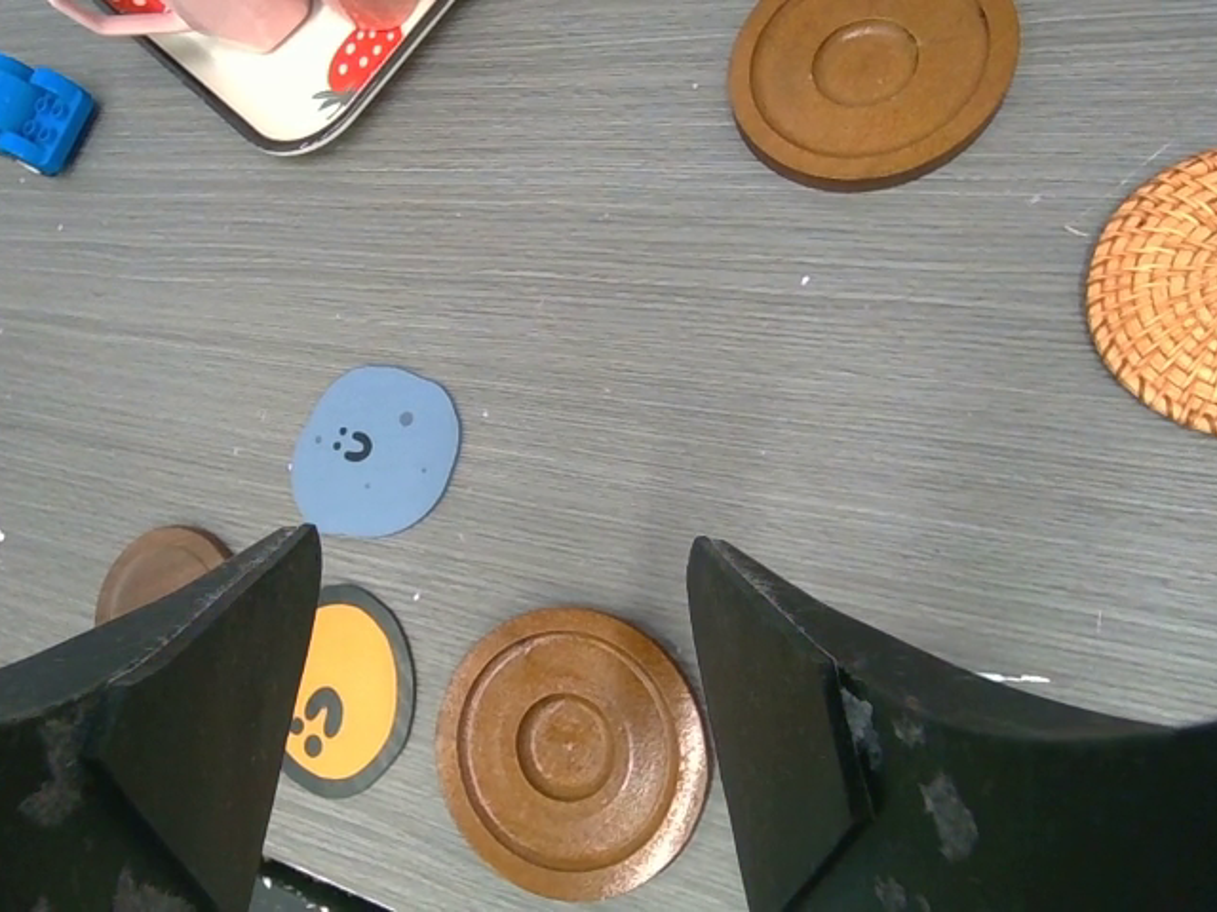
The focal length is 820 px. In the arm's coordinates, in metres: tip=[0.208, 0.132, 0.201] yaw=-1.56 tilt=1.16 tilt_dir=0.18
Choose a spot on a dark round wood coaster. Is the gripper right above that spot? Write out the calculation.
Dark round wood coaster: at (173, 551)
Going straight down, the gripper lands at: (680, 611)
Offset right in the picture ≈ -0.247 m
Offset up in the picture ≈ 0.034 m
Picture right, in the arm's axes = (cos(yaw), sin(yaw)) = (cos(-1.56), sin(-1.56)) = (0.011, -1.000)
Picture up, in the arm's axes = (-sin(yaw), cos(yaw)) = (1.000, 0.011)
Move = offset right · picture right + offset up · picture up = -0.247 · (0.011, -1.000) + 0.034 · (1.000, 0.011) = (0.031, 0.247) m
Goal = tip + move = (0.208, 0.132) + (0.031, 0.247) = (0.239, 0.379) m
Distance to move = √(0.031² + 0.247²) = 0.249 m
Lined up (within 0.02 m)? 0.249 ≥ 0.02, so no
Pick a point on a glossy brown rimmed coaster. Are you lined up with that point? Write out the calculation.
Glossy brown rimmed coaster: at (868, 80)
Going straight down, the gripper lands at: (680, 611)
Offset right in the picture ≈ 0.089 m
Offset up in the picture ≈ 0.212 m
Picture right, in the arm's axes = (cos(yaw), sin(yaw)) = (cos(-1.56), sin(-1.56)) = (0.011, -1.000)
Picture up, in the arm's axes = (-sin(yaw), cos(yaw)) = (1.000, 0.011)
Move = offset right · picture right + offset up · picture up = 0.089 · (0.011, -1.000) + 0.212 · (1.000, 0.011) = (0.213, -0.087) m
Goal = tip + move = (0.208, 0.132) + (0.213, -0.087) = (0.421, 0.045) m
Distance to move = √(0.213² + (-0.087)²) = 0.230 m
Lined up (within 0.02 m)? 0.230 ≥ 0.02, so no
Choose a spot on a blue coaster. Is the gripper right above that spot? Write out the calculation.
Blue coaster: at (375, 447)
Going straight down, the gripper lands at: (680, 611)
Offset right in the picture ≈ -0.136 m
Offset up in the picture ≈ 0.077 m
Picture right, in the arm's axes = (cos(yaw), sin(yaw)) = (cos(-1.56), sin(-1.56)) = (0.011, -1.000)
Picture up, in the arm's axes = (-sin(yaw), cos(yaw)) = (1.000, 0.011)
Move = offset right · picture right + offset up · picture up = -0.136 · (0.011, -1.000) + 0.077 · (1.000, 0.011) = (0.076, 0.137) m
Goal = tip + move = (0.208, 0.132) + (0.076, 0.137) = (0.284, 0.269) m
Distance to move = √(0.076² + 0.137²) = 0.157 m
Lined up (within 0.02 m)? 0.157 ≥ 0.02, so no
